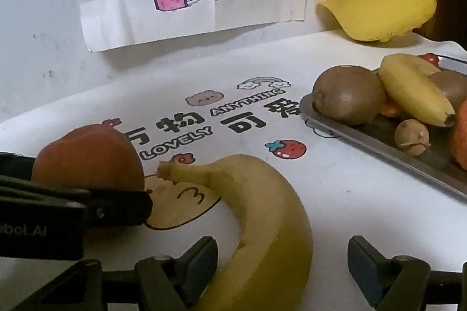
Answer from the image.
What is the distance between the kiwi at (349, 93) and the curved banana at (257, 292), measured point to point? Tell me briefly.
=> About 19.0 cm, straight-line.
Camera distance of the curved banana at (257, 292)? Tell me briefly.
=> It's about 11.0 cm away.
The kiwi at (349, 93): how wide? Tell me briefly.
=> 5.9 cm or so.
